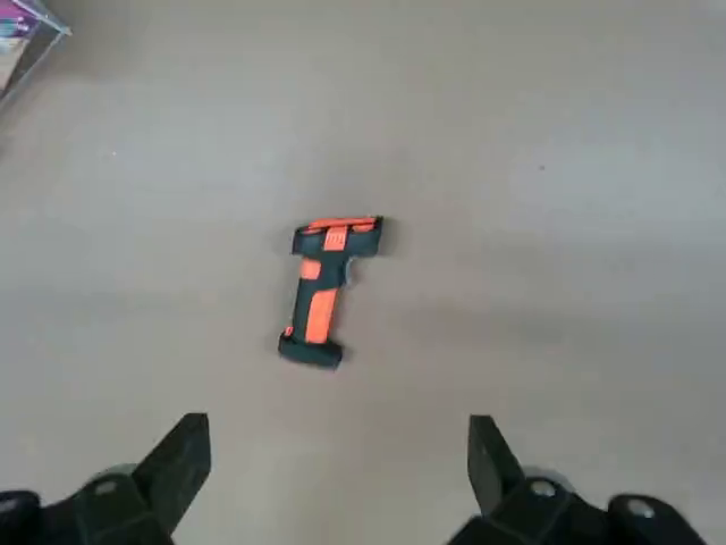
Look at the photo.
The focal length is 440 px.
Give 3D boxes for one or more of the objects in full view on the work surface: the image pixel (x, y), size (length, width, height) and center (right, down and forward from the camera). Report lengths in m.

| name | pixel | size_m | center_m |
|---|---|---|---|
| orange black cordless drill | [327, 246] | [0.193, 0.090, 0.054] | [-0.047, 0.017, 0.524] |

